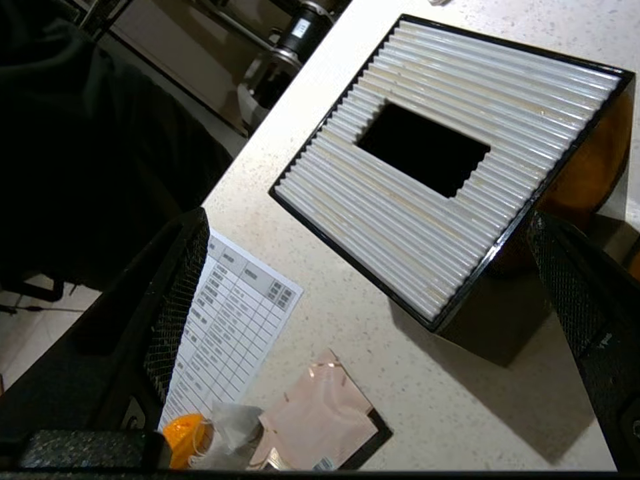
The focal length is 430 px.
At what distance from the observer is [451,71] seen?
0.217 metres

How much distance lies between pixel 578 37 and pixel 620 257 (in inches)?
7.53

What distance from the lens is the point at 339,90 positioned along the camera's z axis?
48.2 cm

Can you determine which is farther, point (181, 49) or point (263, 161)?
point (181, 49)

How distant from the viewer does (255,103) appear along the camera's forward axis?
1.559m

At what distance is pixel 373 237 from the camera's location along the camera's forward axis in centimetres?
20.6

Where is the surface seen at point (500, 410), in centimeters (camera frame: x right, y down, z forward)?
(12.1, 11.4, 28.4)

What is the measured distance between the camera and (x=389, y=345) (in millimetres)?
346

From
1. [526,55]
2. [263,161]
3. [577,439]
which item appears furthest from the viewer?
[263,161]

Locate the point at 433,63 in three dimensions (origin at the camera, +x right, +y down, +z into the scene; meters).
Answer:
(0.059, -0.092, 0.225)

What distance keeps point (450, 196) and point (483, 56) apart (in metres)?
0.073

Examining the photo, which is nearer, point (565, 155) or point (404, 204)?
point (565, 155)

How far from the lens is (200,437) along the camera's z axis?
38.4 cm

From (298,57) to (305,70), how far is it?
0.748 metres

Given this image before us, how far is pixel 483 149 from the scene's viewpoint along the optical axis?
0.649ft

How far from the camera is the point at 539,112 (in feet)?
0.603

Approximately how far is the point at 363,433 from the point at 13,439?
295 mm

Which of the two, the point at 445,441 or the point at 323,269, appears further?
the point at 323,269

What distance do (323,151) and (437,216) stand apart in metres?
0.084

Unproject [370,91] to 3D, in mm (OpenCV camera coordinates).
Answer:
(29, -83, 244)

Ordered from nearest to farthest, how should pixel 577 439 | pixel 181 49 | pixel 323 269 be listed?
pixel 577 439 < pixel 323 269 < pixel 181 49

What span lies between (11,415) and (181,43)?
1.743m

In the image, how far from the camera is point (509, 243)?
0.174 metres
